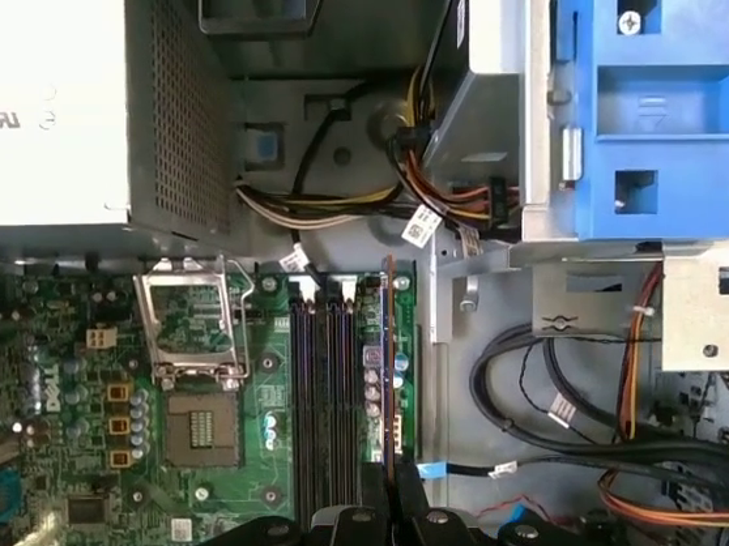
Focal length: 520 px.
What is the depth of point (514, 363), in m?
0.299
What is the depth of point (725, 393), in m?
0.254
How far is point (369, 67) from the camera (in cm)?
26.4
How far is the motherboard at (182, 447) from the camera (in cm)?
29.1
